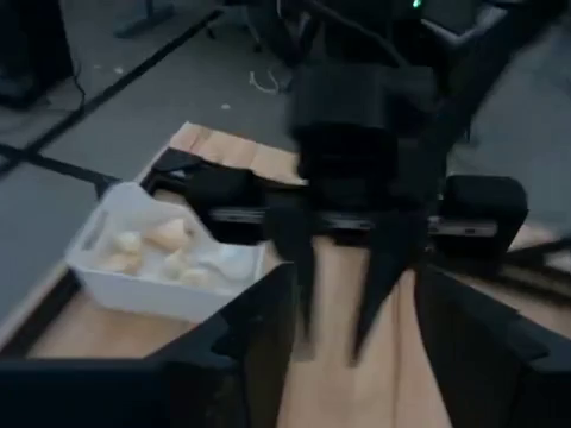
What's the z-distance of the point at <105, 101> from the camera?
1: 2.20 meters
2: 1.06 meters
1
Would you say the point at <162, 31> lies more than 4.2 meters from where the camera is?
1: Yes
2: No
2
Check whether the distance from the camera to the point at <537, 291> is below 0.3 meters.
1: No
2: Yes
1
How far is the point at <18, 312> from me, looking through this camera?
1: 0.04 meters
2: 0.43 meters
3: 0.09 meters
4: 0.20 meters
2
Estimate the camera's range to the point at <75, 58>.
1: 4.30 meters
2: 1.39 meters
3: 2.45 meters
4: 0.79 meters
3
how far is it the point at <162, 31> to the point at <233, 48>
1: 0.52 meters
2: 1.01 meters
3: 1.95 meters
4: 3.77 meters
1
